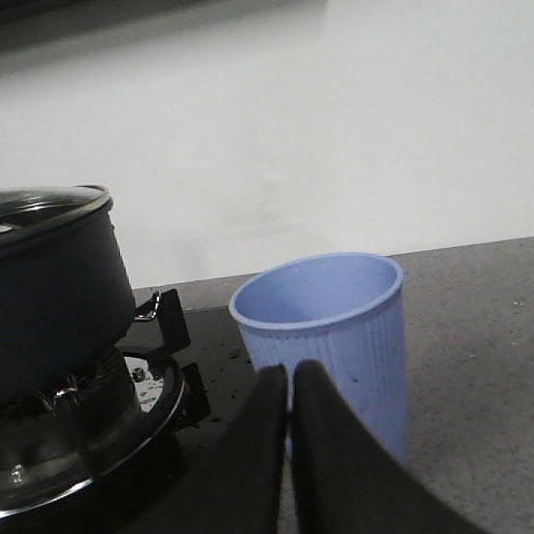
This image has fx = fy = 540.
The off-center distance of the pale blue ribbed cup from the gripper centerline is 1.3 cm right.
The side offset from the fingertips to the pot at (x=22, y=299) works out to 13.5 cm left.
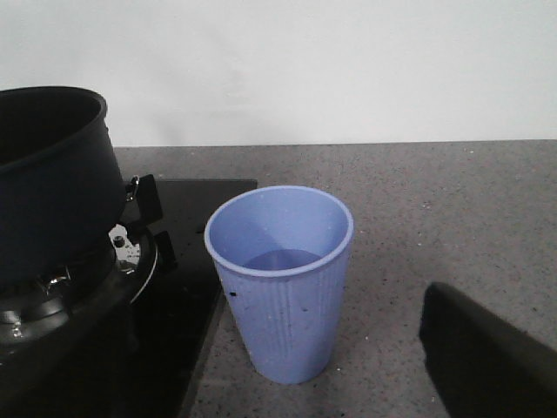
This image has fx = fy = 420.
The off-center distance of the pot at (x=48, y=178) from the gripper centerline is 13.7 cm left.
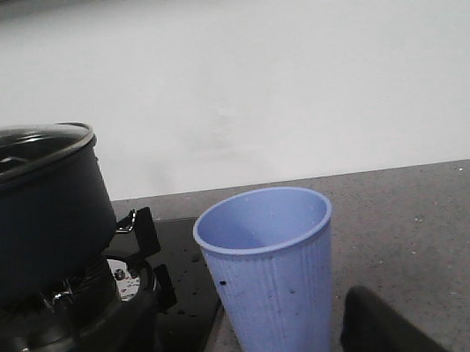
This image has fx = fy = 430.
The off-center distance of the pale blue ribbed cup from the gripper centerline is 1.0 cm right.
